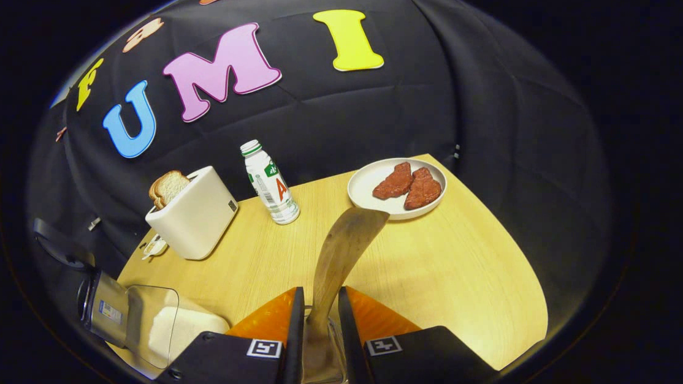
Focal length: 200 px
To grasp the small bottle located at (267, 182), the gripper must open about 0.058 m.
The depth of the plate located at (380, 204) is 0.350 m.
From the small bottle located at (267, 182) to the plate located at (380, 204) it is 0.214 m.
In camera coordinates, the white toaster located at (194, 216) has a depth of 0.374 m.
